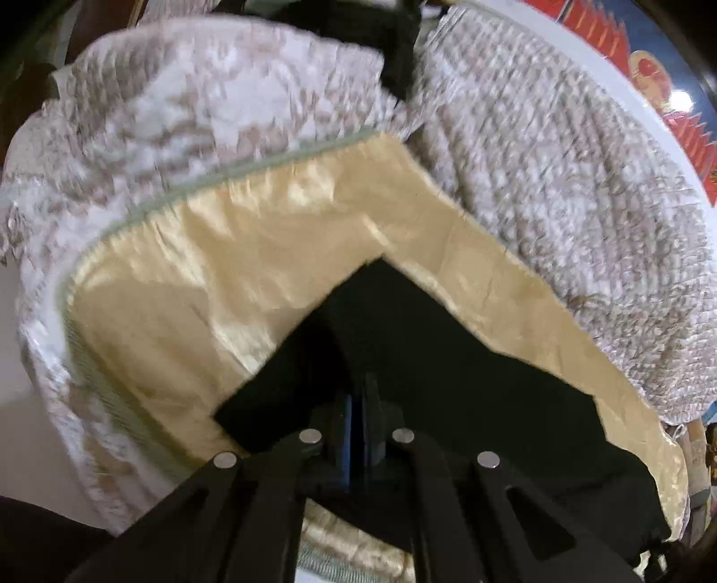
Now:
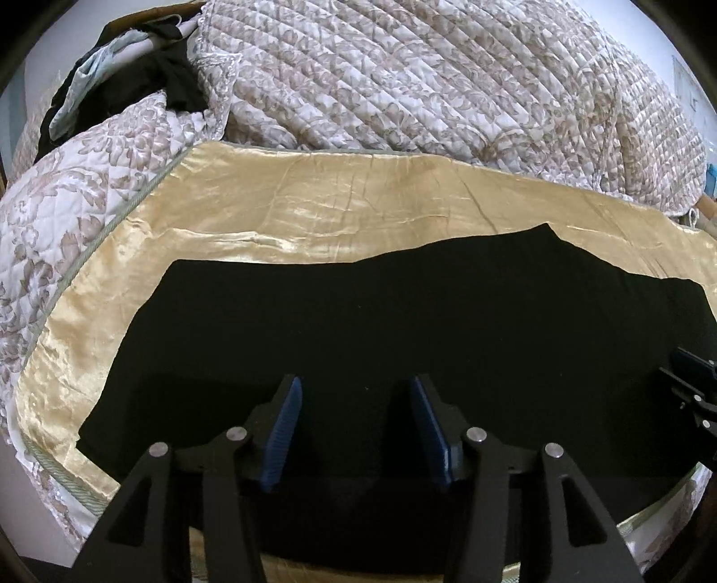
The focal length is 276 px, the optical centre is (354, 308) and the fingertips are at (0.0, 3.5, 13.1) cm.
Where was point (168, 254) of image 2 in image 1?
[357, 241]
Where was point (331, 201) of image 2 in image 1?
[479, 281]
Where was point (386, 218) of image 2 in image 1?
[509, 326]
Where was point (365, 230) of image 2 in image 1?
[497, 329]
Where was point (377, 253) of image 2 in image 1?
[505, 356]
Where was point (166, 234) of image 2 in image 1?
[353, 213]
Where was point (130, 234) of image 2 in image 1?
[310, 180]
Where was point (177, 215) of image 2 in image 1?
[358, 196]
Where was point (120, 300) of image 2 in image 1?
[293, 255]
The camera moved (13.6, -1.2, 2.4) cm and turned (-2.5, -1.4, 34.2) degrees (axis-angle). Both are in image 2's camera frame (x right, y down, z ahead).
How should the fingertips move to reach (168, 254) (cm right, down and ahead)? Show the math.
Same point in image 1: (357, 241)
Lens distortion: too large to triangulate
Estimated depth ≈ 20.2 cm
Right of the camera ≈ -16.5 cm
Down from the camera ≈ -4.7 cm
Offset = (right, down, depth) − fingertips = (-16.5, -4.7, 20.2) − (0.0, 3.5, 13.1) = (-16.5, -8.2, 7.1) cm
Would closing now pinch that exact spot? no
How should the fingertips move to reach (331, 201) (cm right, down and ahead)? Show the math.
Same point in image 1: (479, 281)
Lens distortion: too large to triangulate
Estimated depth ≈ 27.8 cm
Right of the camera ≈ -2.4 cm
Down from the camera ≈ -11.4 cm
Offset = (right, down, depth) − fingertips = (-2.4, -11.4, 27.8) − (0.0, 3.5, 13.1) = (-2.4, -14.9, 14.7) cm
Would closing now pinch that exact spot? no
